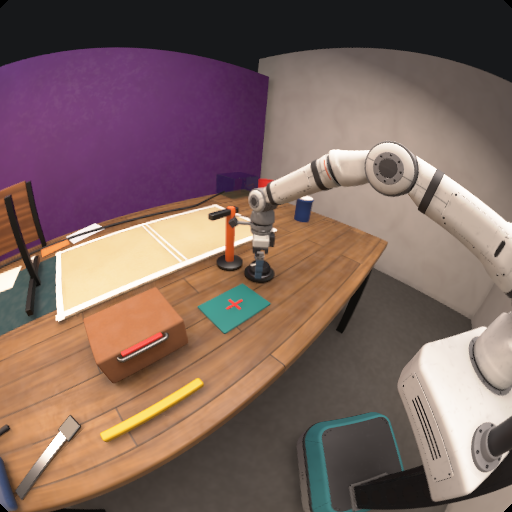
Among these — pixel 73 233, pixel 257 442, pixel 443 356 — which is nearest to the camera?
pixel 443 356

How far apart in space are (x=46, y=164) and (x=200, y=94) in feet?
5.454

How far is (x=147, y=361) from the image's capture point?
1.303 feet

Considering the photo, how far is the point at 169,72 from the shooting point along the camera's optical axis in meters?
1.424

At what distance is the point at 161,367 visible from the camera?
0.415m

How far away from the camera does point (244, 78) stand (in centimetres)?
201.3

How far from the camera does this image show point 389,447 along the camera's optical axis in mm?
531

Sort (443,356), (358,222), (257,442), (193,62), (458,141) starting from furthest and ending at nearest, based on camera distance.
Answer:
(358,222) > (193,62) > (458,141) > (257,442) > (443,356)

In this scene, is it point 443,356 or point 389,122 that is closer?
point 443,356

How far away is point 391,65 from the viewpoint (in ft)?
4.215

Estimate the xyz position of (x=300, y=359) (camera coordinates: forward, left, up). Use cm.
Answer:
(127.5, -29.1, -67.8)

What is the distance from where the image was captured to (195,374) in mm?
415

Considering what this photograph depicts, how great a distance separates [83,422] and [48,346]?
272 mm

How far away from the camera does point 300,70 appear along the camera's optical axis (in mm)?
2001

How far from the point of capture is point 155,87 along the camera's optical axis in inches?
56.14

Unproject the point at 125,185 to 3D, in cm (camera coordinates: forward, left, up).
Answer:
(170.5, 124.0, 67.0)

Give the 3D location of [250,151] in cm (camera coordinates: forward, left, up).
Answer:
(265.3, 7.4, 140.4)

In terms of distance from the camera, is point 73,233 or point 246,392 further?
point 73,233

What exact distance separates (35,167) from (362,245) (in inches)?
97.06

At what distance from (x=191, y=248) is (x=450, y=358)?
0.910 meters

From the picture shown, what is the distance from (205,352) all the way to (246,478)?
82.4 centimetres

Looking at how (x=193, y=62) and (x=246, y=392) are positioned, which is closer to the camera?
(x=246, y=392)

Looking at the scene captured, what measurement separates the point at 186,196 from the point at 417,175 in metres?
2.329
